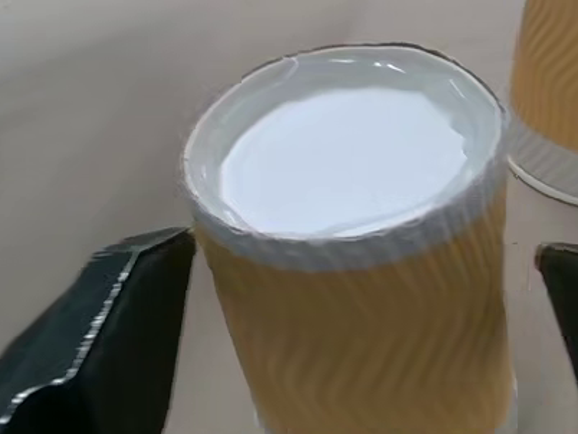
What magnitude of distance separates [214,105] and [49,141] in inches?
7.64

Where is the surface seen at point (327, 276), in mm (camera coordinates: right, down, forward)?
(5, 8, 79)

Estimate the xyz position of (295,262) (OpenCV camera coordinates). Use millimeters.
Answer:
(1, 6, 78)

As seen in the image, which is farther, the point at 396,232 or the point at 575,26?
the point at 575,26

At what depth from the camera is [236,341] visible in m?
0.098

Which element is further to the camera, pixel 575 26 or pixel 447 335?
pixel 575 26

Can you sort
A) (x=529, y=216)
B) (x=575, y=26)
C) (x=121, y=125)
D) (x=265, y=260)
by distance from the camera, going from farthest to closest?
(x=121, y=125) > (x=529, y=216) > (x=575, y=26) > (x=265, y=260)

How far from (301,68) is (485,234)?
48mm

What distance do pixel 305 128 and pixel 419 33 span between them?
8.00 inches

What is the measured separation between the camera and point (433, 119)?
9.4 centimetres

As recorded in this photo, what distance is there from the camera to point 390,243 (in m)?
0.076

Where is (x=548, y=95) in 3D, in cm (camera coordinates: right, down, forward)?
(7.8, -3.7, 16.6)

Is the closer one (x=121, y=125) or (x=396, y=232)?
(x=396, y=232)

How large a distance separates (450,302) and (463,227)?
0.012m

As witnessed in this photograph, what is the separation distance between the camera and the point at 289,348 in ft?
0.290

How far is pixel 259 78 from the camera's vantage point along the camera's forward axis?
0.108 metres

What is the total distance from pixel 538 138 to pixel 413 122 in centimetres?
10.3

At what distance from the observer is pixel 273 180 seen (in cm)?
8.7

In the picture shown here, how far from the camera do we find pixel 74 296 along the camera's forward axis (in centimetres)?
7.1

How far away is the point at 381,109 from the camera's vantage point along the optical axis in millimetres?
97

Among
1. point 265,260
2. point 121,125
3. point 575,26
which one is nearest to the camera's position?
point 265,260

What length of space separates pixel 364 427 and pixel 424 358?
0.055 ft

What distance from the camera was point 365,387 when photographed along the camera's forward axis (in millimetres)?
88
